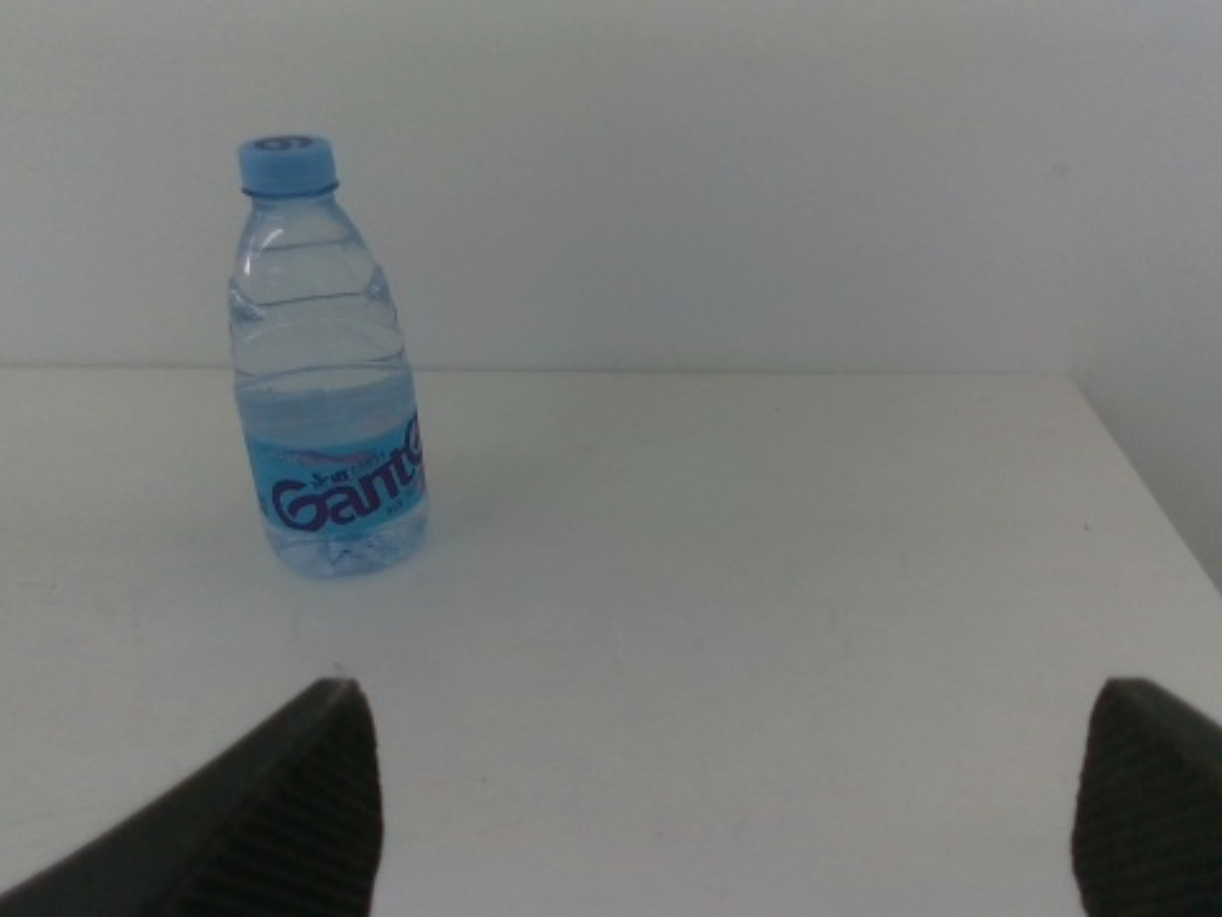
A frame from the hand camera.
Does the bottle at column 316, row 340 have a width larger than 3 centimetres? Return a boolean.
true
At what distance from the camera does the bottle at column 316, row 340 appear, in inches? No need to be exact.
I'd say 16 inches.
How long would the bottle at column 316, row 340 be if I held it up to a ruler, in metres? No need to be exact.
It comes to about 0.17 metres.
